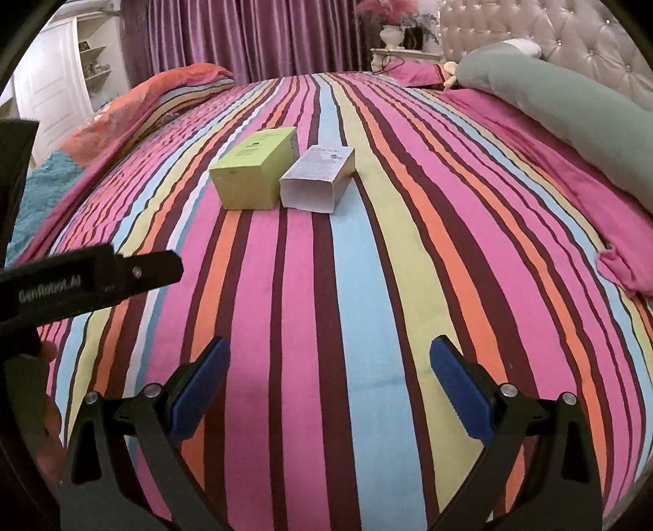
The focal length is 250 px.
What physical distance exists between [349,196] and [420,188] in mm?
74

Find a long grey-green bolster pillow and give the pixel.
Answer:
[551,93]

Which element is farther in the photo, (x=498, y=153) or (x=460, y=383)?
(x=498, y=153)

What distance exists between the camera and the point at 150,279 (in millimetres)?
84

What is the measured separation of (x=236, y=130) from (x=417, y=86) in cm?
62.7

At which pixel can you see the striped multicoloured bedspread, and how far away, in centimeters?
(359, 285), 16.1 centimeters

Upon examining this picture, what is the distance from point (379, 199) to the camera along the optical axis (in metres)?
0.219

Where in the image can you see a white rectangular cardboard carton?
(318, 179)

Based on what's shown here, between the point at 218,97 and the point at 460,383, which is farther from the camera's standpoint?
the point at 218,97

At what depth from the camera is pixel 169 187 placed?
0.924ft

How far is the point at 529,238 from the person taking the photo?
0.177m

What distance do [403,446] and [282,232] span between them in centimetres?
17.2

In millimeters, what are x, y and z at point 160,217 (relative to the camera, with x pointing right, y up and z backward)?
(-196, 57, -235)

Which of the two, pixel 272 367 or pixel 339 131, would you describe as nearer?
pixel 272 367

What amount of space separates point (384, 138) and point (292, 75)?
7.358 feet

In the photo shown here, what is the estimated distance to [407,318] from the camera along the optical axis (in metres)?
0.143

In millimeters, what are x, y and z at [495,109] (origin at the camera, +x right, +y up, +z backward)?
(351, 337, -368)

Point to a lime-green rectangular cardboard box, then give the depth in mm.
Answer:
(255, 173), 193 mm

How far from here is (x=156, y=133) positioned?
557 millimetres

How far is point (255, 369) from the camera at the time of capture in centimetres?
12.9

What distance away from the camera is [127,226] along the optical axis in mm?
235
